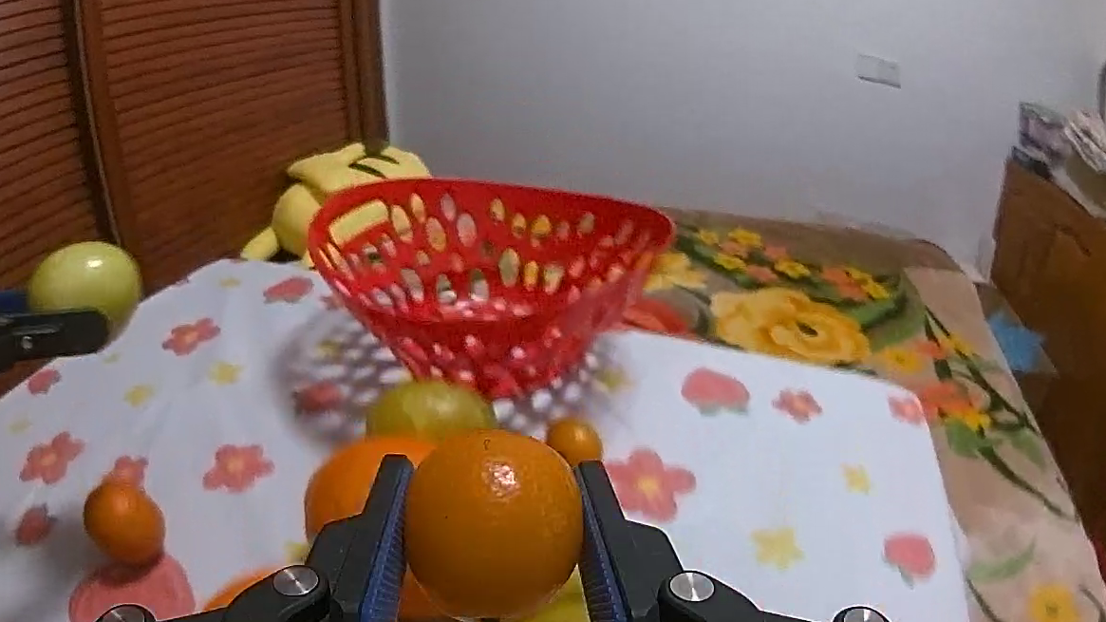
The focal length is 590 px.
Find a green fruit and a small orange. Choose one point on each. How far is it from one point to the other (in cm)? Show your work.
Green fruit: pixel (419, 409), depth ≈ 28.1 cm
Small orange: pixel (493, 503), depth ≈ 9.5 cm
Gap across the image ≈ 3.7 cm
Depth gap = 28.1 - 9.5 = 18.6 cm
Distance = √(gap across the image² + depth gap²) = √(3.7² + 18.6²) = 19.0 cm
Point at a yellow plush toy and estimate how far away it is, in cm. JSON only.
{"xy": [318, 178], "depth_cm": 109.2}
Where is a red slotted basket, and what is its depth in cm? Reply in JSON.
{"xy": [487, 289], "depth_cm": 48.8}
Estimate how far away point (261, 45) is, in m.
1.014
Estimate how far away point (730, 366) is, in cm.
40.0
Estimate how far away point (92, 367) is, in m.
0.407
